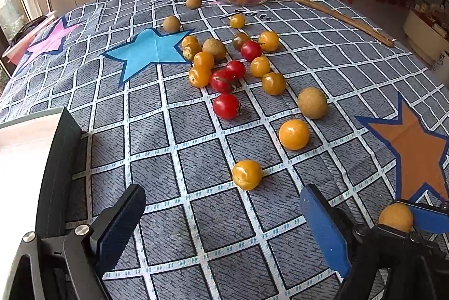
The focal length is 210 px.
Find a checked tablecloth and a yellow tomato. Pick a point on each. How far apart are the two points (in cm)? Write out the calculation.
Checked tablecloth: at (186, 236), depth ≈ 12.3 cm
Yellow tomato: at (247, 174), depth ≈ 13.3 cm
Difference in the image plane ≈ 5.7 cm
Depth difference = 13.3 - 12.3 = 1.0 cm
Straight-line distance = sqrt(difference in the image plane^2 + depth difference^2) = sqrt(5.7^2 + 1.0^2) = 5.8 cm
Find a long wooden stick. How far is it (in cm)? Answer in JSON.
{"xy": [333, 14], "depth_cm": 31.5}
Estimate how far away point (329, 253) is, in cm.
6.8
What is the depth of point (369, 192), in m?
0.131
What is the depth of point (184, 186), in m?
0.144
